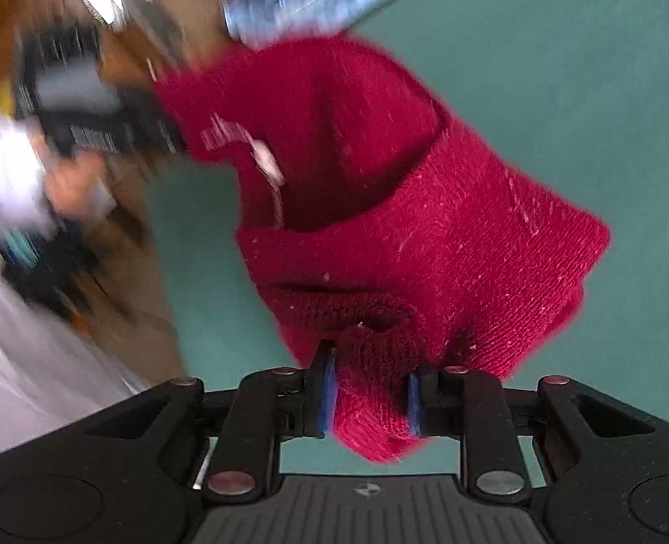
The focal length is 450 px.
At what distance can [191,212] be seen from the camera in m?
0.467

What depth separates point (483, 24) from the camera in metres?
0.410

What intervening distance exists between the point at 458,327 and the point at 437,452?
10.2 cm

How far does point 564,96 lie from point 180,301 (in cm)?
36.6

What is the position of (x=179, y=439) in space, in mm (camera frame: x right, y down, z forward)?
(-27, 29, 72)

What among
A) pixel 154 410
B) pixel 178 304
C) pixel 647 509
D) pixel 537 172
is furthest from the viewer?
pixel 178 304

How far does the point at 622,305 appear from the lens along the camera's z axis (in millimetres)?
203

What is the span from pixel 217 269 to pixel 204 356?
8.4cm

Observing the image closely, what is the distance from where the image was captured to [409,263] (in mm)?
130

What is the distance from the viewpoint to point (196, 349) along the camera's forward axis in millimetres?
348

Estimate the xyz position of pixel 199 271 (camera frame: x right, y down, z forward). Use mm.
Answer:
(-122, 0, 401)

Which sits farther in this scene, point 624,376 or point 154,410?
point 624,376

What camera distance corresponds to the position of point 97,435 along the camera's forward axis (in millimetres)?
69

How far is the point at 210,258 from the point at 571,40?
38.8 cm

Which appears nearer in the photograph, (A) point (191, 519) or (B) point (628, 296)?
(A) point (191, 519)

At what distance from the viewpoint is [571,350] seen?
20.7cm

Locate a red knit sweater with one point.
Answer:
[404,207]

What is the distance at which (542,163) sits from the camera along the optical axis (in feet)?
0.916
